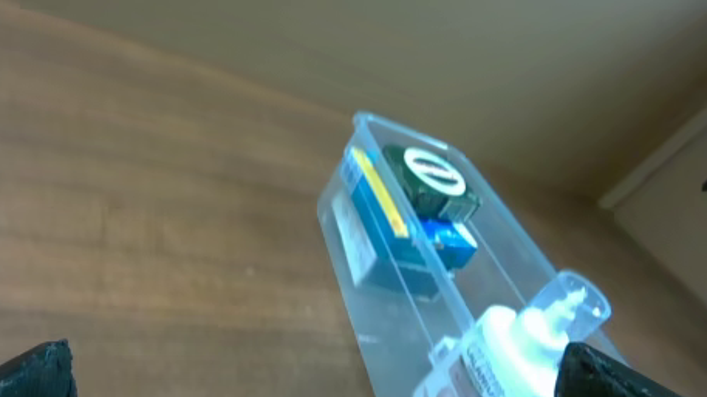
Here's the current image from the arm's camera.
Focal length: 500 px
[request] I'm trying to figure out how much farther back pixel (628, 209) is than pixel (132, 226). Any idea?
[reply] 70.5 cm
[request] How far back from pixel (96, 173) is pixel (701, 258) along the optical axis?
[reply] 54.6 cm
[request] How far is pixel (432, 257) from where the picture was taken?
[reply] 30.1 cm
[request] Pixel (639, 241) vs pixel (458, 45): is the first one farther from the camera?
[reply] yep
[request] distance from pixel (96, 173) to pixel (628, 209)?
[reply] 100.4 cm
